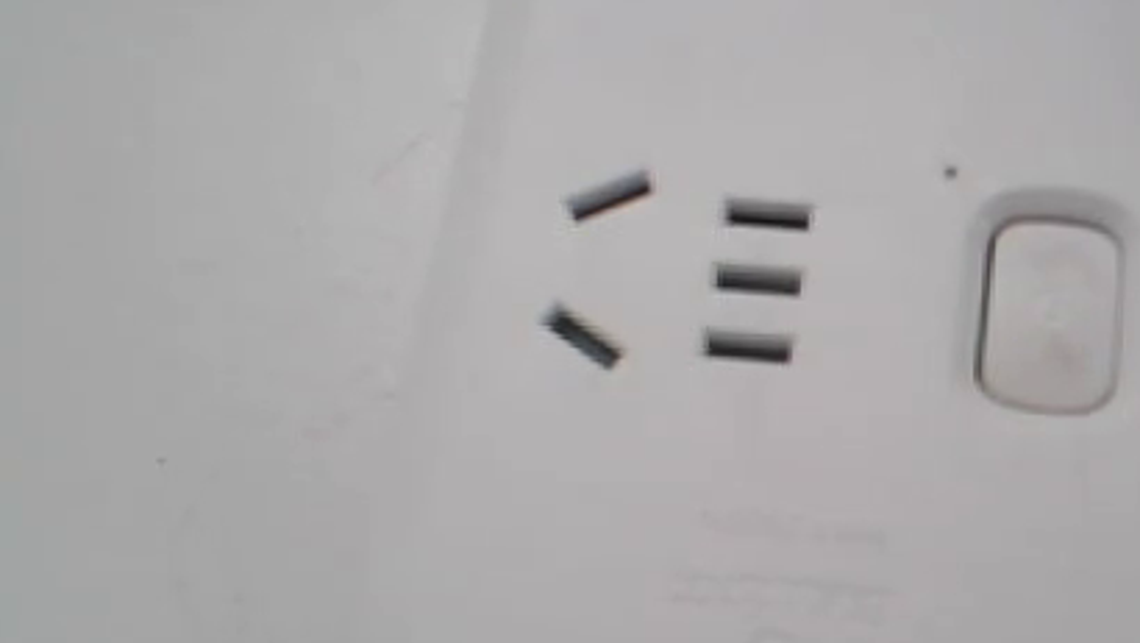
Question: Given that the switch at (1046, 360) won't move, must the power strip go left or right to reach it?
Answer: right

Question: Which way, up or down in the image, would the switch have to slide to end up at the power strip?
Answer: down

